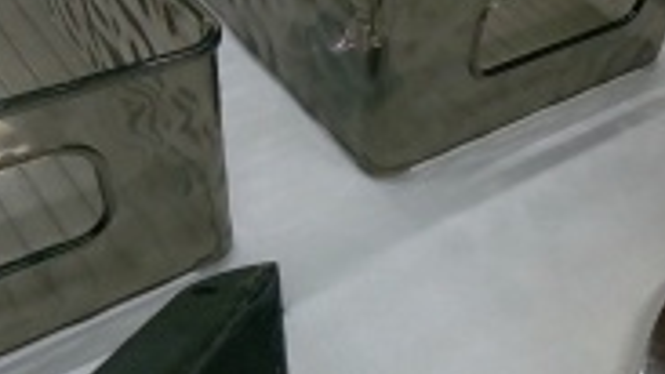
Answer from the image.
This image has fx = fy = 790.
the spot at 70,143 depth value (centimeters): 19
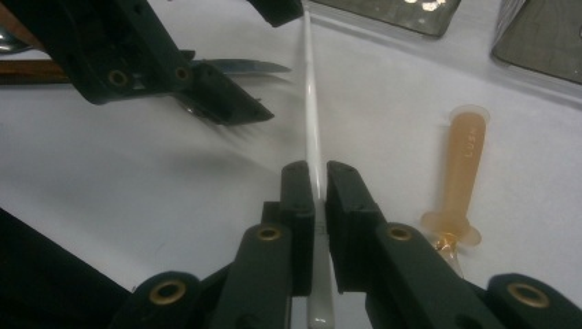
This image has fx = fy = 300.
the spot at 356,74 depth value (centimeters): 21
